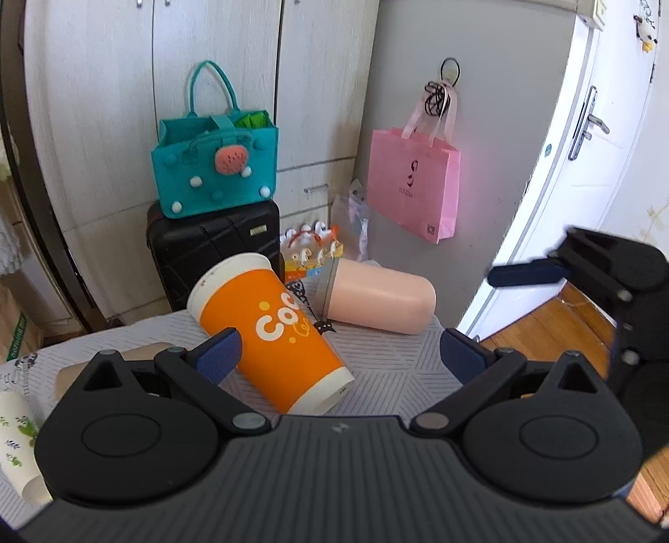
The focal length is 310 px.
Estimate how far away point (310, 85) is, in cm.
85.5
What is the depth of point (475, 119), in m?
0.683
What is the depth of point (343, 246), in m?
1.239
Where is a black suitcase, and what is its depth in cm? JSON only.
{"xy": [208, 247], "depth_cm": 72.5}
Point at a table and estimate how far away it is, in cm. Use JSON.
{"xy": [388, 368], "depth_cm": 28.2}
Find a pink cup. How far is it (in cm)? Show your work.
Pixel: (376, 299)
Edge pixels: (365, 327), (377, 264)
Size in pixels = √((377 - 365)² + (327 - 264)²) = 64 px
Actual size ≈ 6.3 cm
Distance = focal length × actual size / size in pixels = 310 × 6.3 / 64 = 30.5 cm
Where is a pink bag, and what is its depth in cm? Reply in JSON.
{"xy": [413, 183], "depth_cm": 84.0}
